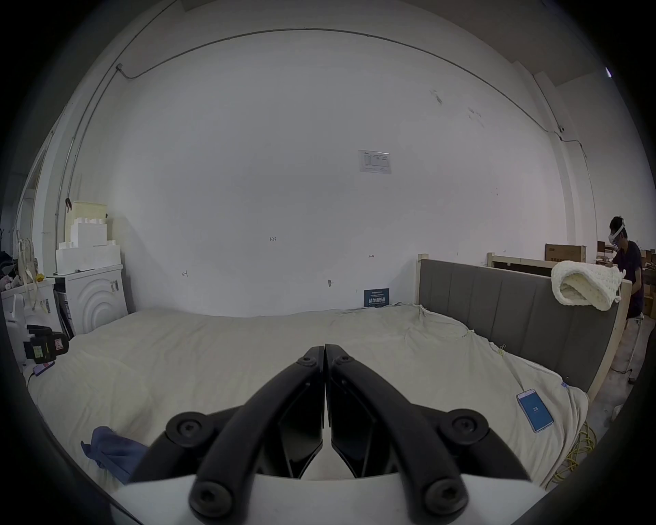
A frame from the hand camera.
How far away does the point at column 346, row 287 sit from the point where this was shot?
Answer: Around 121.3 cm
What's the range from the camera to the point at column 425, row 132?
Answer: Around 118.3 cm
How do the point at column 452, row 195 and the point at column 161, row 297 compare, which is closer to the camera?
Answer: The point at column 161, row 297
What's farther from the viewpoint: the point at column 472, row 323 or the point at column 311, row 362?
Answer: The point at column 472, row 323
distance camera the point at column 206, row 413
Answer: Around 33.1 cm
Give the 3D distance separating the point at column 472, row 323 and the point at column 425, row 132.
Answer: Around 140.5 cm
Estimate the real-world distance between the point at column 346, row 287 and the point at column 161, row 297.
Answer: Around 134.5 cm
